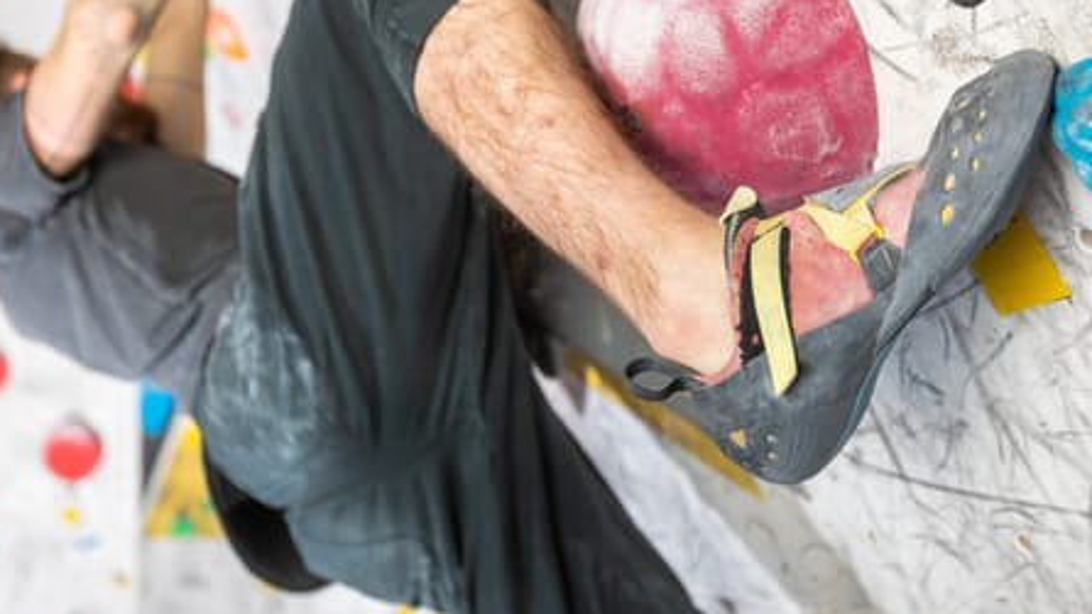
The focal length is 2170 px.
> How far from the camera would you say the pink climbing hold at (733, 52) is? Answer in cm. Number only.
123.3
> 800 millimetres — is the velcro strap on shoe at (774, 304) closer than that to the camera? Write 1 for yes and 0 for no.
0
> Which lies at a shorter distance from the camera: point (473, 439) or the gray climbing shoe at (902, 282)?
gray climbing shoe at (902, 282)
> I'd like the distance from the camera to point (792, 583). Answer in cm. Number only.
146.7
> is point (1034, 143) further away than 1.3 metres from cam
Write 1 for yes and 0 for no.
0
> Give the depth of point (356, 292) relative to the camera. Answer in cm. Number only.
139.8
